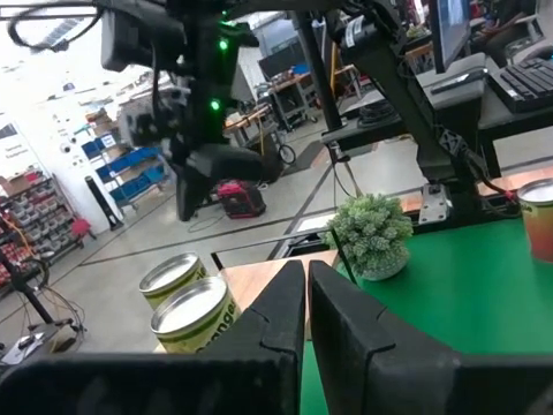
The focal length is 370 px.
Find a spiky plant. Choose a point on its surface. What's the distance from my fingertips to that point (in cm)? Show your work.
Where the fingertips would meet: at (306, 276), depth ≈ 11.0 cm
Spiky plant: at (368, 234), depth ≈ 58.3 cm
Ahead = object depth − fingertip depth = 58.3 − 11.0 = 47.3 cm
Right of the fingertips ≈ 14.0 cm
Down from the fingertips ≈ 1.8 cm
Distance = √(ahead² + right² + down²) = √(47.3² + 14.0² + 1.8²) = 49.4 cm
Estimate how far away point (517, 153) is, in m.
2.807
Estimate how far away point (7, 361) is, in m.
2.893
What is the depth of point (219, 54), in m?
0.365
